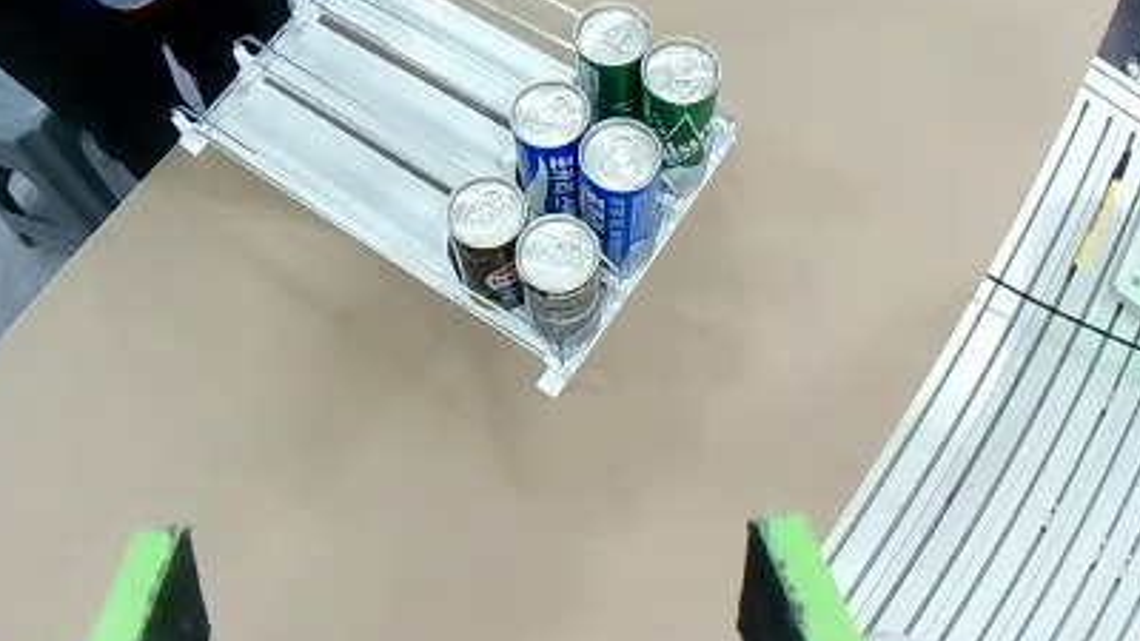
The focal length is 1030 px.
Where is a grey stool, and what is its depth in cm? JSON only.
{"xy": [4, 135], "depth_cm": 144.9}
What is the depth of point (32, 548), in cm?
70.3
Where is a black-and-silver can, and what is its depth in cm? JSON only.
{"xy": [557, 254], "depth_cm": 62.3}
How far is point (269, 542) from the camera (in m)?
0.69
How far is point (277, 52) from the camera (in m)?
0.86
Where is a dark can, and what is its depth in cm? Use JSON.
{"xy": [485, 212], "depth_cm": 64.1}
